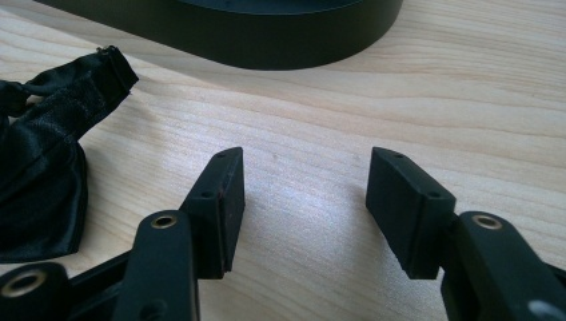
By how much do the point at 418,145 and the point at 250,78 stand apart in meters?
0.083

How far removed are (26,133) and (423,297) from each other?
0.132 meters

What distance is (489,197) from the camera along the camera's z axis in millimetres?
110

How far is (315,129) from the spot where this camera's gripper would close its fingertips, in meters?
0.027

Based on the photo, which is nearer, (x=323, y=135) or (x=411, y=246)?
(x=411, y=246)

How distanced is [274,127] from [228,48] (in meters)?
0.044

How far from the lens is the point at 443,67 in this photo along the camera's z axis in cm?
14.5

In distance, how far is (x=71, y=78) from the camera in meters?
0.097

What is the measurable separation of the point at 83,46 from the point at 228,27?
8.8 centimetres

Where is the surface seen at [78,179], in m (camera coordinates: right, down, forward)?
(-0.070, 0.006, 0.099)

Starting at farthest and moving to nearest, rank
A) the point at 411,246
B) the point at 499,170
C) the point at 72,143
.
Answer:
the point at 499,170, the point at 72,143, the point at 411,246

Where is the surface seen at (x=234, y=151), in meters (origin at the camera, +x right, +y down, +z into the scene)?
(-0.015, -0.003, 0.093)

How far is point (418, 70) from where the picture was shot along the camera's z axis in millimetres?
144

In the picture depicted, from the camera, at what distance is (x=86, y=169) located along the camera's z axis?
113 mm

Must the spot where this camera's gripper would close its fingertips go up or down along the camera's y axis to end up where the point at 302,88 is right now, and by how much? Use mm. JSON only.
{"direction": "up", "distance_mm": 42}

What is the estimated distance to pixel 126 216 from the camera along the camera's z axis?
10.7 centimetres

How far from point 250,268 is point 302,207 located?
2.8cm

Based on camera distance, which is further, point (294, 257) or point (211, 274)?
point (294, 257)

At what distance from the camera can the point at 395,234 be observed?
79mm

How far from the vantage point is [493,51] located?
151mm

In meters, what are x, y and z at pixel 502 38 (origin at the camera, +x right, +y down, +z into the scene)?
(0.120, -0.067, 0.156)

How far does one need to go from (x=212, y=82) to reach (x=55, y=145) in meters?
0.071

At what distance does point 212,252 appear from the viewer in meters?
0.070

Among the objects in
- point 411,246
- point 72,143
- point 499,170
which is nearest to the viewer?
point 411,246

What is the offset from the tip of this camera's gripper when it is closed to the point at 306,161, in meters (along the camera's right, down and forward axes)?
(0.001, -0.008, 0.006)

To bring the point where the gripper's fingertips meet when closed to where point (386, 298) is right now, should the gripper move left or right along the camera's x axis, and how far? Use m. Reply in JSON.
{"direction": "right", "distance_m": 0.025}
